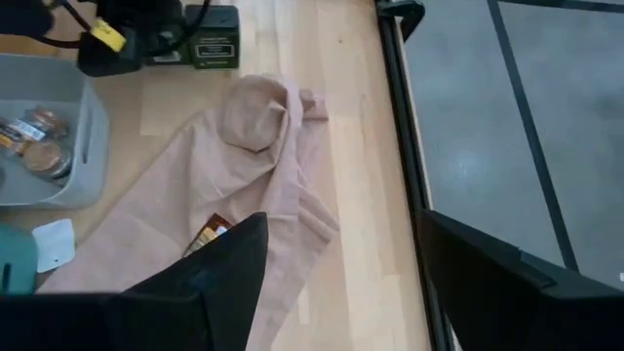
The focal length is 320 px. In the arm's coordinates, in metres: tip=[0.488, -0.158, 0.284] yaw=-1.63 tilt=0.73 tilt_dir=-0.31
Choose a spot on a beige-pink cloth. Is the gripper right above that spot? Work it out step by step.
Beige-pink cloth: pixel (232, 170)
Going straight down, the gripper lands at: (269, 271)
Gap right in the picture: about -0.051 m
Gap up in the picture: about 0.113 m
Picture right, in the arm's axes = (cos(yaw), sin(yaw)) = (cos(-1.63), sin(-1.63)) = (-0.059, -0.998)
Picture up, in the arm's axes = (-sin(yaw), cos(yaw)) = (0.998, -0.059)
Move = gap right * picture right + gap up * picture up = -0.051 * (-0.059, -0.998) + 0.113 * (0.998, -0.059) = (0.116, 0.044) m
Goal = tip + move = (0.488, -0.158) + (0.116, 0.044) = (0.604, -0.114) m
Length of the move = sqrt(0.116^2 + 0.044^2) = 0.124 m
Lined up (within 0.02 m)? 0.124 >= 0.02, so no
